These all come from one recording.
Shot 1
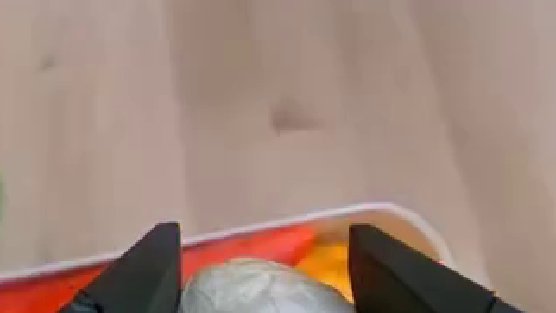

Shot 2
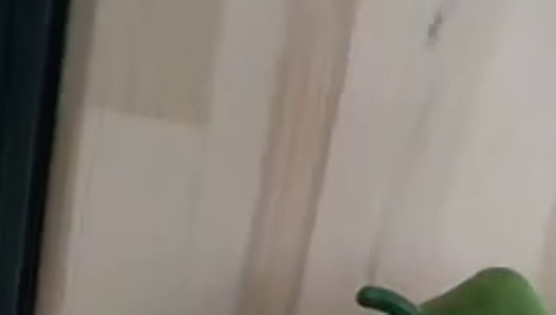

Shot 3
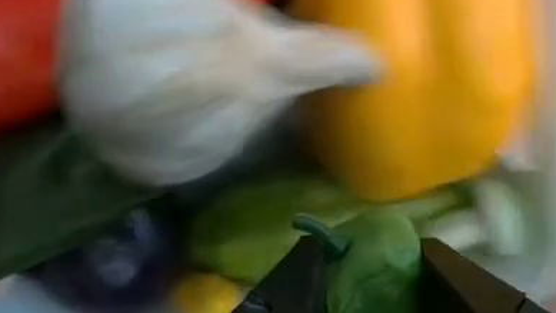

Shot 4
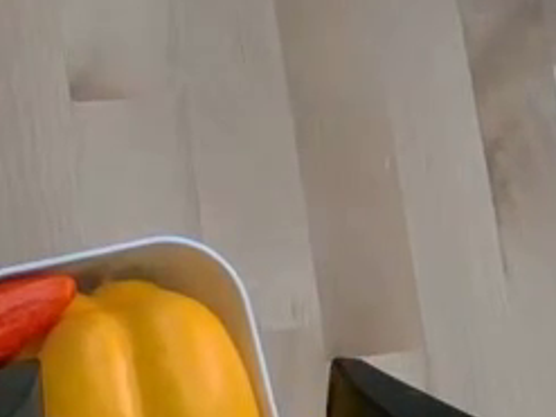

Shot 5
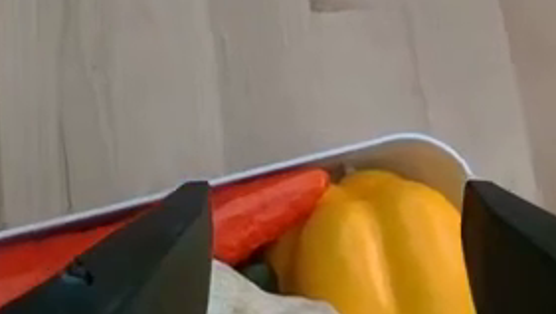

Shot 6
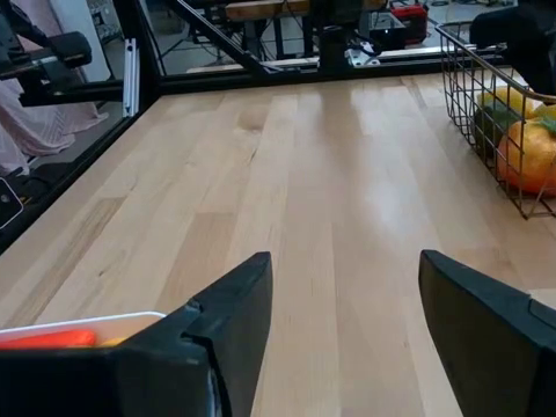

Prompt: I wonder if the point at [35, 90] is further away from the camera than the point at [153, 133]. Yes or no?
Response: Yes.

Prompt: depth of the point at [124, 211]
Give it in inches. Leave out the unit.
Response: 16.1

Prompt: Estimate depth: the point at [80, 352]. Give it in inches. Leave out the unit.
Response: 1.4

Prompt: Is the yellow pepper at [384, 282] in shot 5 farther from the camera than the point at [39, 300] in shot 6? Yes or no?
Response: No.

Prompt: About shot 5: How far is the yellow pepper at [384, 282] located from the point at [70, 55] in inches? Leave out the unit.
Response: 6.7

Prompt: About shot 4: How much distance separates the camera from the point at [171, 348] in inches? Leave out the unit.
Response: 7.5

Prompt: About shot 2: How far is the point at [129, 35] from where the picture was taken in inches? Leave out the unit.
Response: 10.4

